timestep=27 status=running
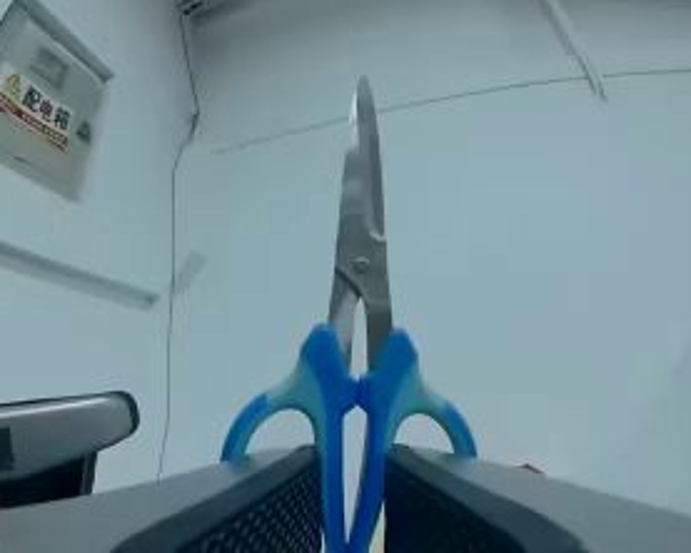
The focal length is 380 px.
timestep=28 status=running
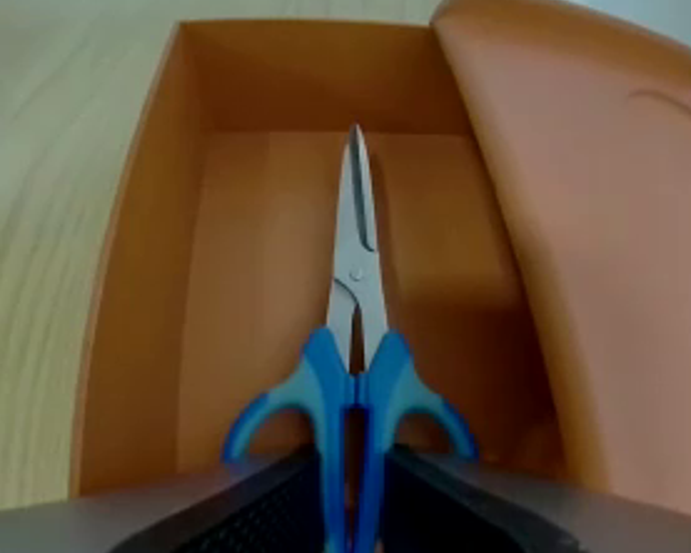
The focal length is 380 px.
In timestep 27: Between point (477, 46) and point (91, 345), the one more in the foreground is point (91, 345).
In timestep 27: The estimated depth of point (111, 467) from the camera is 1.03 meters.
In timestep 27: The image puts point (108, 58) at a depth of 1.18 meters.
